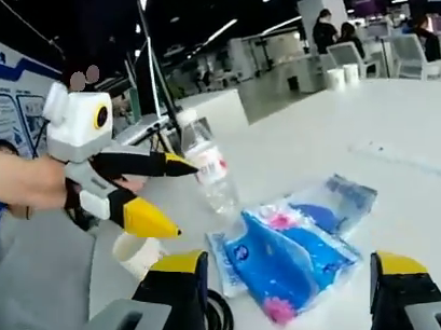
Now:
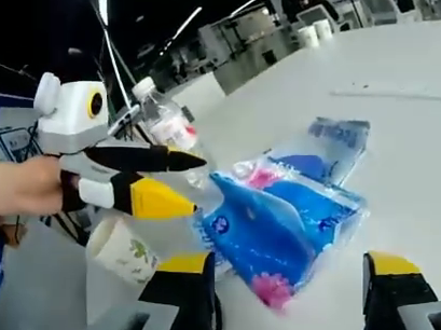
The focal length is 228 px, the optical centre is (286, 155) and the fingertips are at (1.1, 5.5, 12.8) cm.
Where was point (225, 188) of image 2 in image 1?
[251, 224]
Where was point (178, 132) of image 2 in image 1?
[212, 163]
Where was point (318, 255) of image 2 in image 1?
[321, 291]
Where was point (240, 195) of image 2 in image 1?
[263, 234]
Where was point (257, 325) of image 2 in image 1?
out of view
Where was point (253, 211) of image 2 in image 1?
[272, 249]
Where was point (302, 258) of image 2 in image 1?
[306, 291]
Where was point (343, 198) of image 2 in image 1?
[346, 251]
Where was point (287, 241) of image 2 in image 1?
[296, 276]
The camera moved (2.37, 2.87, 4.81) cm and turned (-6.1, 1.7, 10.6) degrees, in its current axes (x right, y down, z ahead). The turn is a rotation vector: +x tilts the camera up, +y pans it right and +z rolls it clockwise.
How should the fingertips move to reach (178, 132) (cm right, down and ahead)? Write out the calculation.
In image 1: (212, 163)
Lens distortion: too large to triangulate
Depth ≈ 27.7 cm
Right of the camera ≈ -14.3 cm
Down from the camera ≈ -3.1 cm
Offset = (right, down, depth) - fingertips = (-14.3, -3.1, 27.7) - (1.1, 5.5, 12.8) = (-15.4, -8.6, 14.9) cm
Between the fingers? no
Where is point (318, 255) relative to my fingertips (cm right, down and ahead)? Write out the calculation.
In image 1: (321, 291)
Lens distortion: too large to triangulate
Depth ≈ 13.2 cm
Right of the camera ≈ 2.0 cm
Down from the camera ≈ 6.3 cm
Offset = (right, down, depth) - fingertips = (2.0, 6.3, 13.2) - (1.1, 5.5, 12.8) = (0.9, 0.8, 0.4) cm
Between the fingers? yes
